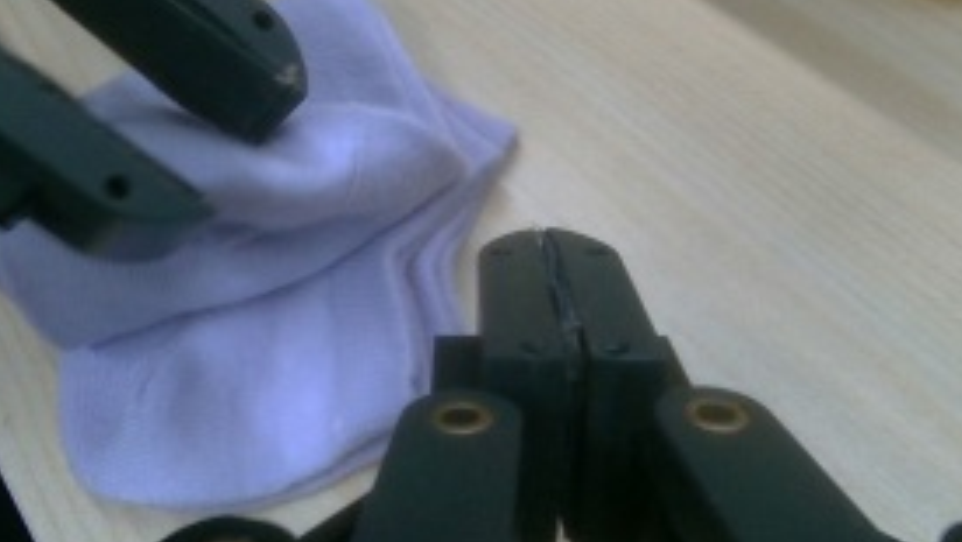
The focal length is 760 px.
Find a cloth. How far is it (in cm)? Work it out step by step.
Position in the image: (243, 344)
Edges: (60, 360), (512, 139)
Size in the image = √((512 - 60)² + (360 - 139)²) = 503 px
Real size ≈ 10.4 cm
Depth = focal length × real size / size in the image = 760 × 10.4 / 503 = 15.7 cm
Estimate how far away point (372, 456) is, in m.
0.137
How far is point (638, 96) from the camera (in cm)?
16.5
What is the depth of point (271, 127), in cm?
13.1
